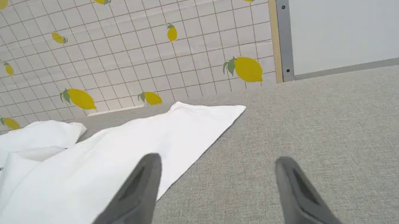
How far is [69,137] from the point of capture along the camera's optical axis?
0.389m

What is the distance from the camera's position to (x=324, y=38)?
102.7 cm

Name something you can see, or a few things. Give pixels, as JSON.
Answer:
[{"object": "garment", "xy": [67, 190]}]

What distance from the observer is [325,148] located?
0.826ft

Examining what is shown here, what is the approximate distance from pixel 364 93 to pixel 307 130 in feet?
0.333

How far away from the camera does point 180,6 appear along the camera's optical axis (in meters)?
0.850

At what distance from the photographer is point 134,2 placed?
2.833 feet

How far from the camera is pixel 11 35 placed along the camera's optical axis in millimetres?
961

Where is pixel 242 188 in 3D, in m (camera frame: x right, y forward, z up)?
(0.035, 0.233, -0.063)

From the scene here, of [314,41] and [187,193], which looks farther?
[314,41]

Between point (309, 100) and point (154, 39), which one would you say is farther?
point (154, 39)

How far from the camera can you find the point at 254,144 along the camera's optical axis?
281 mm

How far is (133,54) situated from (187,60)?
17.3cm

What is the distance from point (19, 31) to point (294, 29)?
909 mm

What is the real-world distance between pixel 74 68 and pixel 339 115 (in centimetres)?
90.8

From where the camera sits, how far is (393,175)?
20.7cm

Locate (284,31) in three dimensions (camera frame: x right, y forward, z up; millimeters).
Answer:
(292, 1014, 275)

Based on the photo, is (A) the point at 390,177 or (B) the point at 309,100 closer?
(A) the point at 390,177
